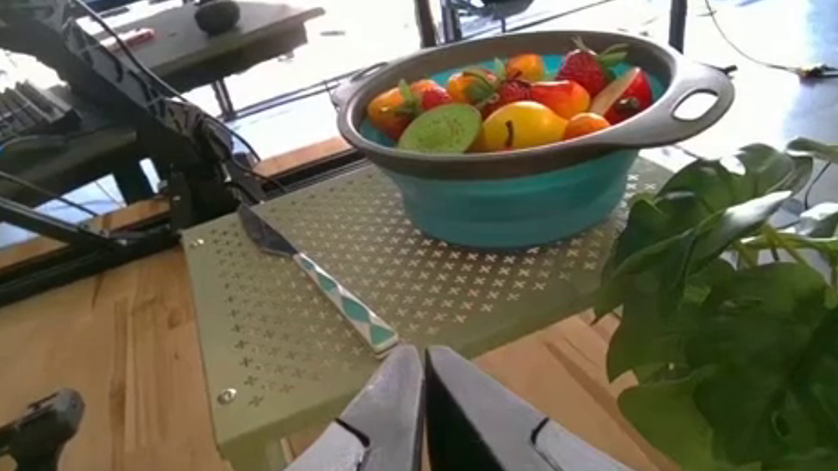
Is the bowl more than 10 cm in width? Yes.
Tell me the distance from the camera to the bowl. 30.1 cm from the camera.
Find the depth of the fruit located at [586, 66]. 36.2 cm or so.
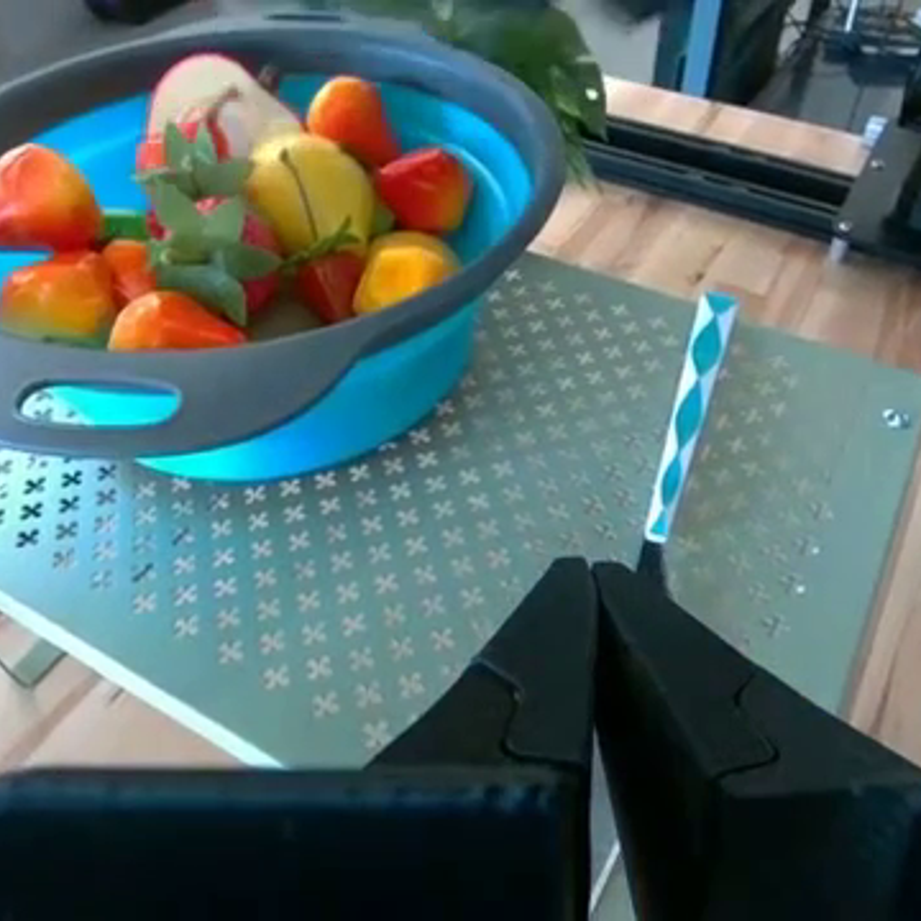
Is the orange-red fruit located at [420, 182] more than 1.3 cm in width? Yes.
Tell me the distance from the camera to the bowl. 17.4 cm from the camera.
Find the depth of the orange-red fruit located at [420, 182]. 28.5 cm or so.
